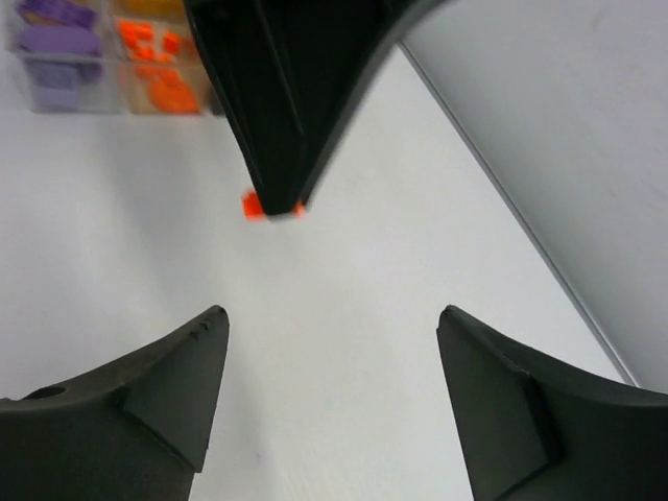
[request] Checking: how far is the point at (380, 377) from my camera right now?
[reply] The point at (380, 377) lies at roughly 36.3 centimeters from the camera.
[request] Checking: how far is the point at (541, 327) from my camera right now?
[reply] The point at (541, 327) lies at roughly 47.4 centimeters from the camera.
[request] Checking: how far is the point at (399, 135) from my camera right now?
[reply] The point at (399, 135) lies at roughly 55.6 centimeters from the camera.
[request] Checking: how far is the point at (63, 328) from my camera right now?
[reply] The point at (63, 328) lies at roughly 28.7 centimeters from the camera.
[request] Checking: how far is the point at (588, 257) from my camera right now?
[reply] The point at (588, 257) lies at roughly 55.8 centimeters from the camera.
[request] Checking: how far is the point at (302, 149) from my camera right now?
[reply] The point at (302, 149) lies at roughly 14.4 centimeters from the camera.
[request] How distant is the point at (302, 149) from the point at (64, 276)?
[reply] The real-world distance between the point at (64, 276) and the point at (302, 149) is approximately 25.8 centimeters.
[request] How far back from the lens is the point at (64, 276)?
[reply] Looking through the camera, the point at (64, 276) is about 30.5 centimeters away.
